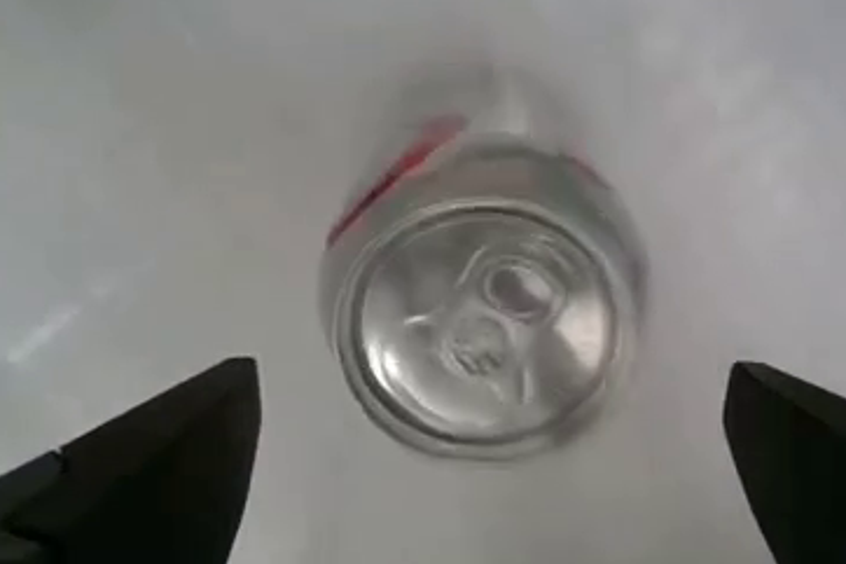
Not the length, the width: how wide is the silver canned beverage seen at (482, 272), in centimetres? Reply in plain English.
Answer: Edge to edge, the silver canned beverage seen at (482, 272) spans 11.2 centimetres.
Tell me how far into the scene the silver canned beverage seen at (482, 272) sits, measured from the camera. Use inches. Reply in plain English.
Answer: The silver canned beverage seen at (482, 272) lies at roughly 10.4 inches from the camera.
